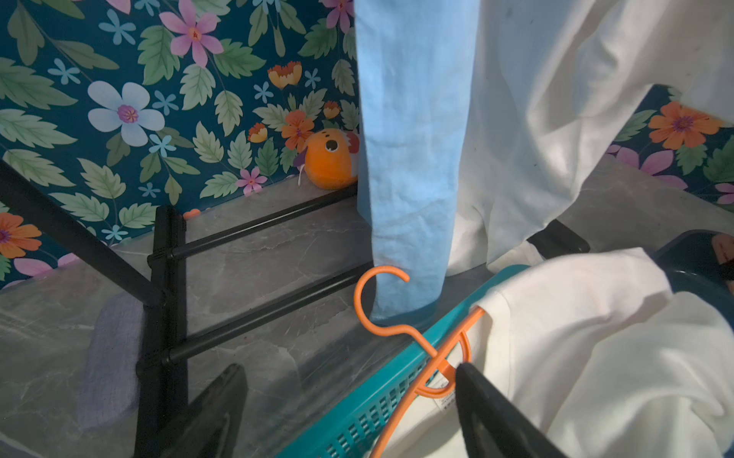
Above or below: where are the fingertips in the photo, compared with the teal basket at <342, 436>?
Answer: above
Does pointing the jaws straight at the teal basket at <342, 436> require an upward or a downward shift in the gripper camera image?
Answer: down
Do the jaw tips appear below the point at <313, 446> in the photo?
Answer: no
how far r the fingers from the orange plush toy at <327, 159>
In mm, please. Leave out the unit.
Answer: 386
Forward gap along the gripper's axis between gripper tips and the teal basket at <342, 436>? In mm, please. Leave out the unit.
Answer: 38
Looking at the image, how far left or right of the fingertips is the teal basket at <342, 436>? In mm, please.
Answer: left by 8
